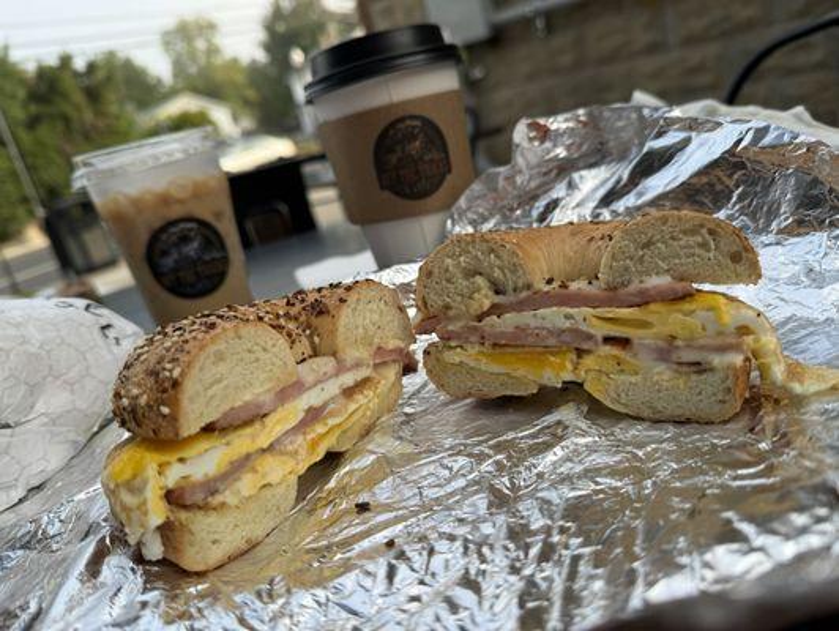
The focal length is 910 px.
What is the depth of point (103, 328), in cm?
39.5
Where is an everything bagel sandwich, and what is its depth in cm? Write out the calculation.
Position in the image: (604, 316)
Opposite edges: (418, 300), (835, 373)
Size in pixels = √((835 - 418)² + (373 - 300)²) = 423 px
Actual size ≈ 14.5 cm
Depth = focal length × actual size / size in pixels = 910 × 14.5 / 423 = 31.2 cm
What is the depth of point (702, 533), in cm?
24.7
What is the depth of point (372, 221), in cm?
44.9
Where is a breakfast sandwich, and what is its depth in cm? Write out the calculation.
Position in the image: (248, 414)
Opposite edges: (119, 521), (396, 294)
Size in pixels = √((396 - 119)² + (521 - 294)²) = 358 px
Actual size ≈ 11.6 cm
Depth = focal length × actual size / size in pixels = 910 × 11.6 / 358 = 29.5 cm
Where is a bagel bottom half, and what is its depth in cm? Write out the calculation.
Position in the image: (614, 387)
Opposite edges: (428, 374), (743, 396)
Size in pixels = √((743 - 428)² + (396 - 374)²) = 316 px
Actual size ≈ 10.6 cm
Depth = focal length × actual size / size in pixels = 910 × 10.6 / 316 = 30.5 cm
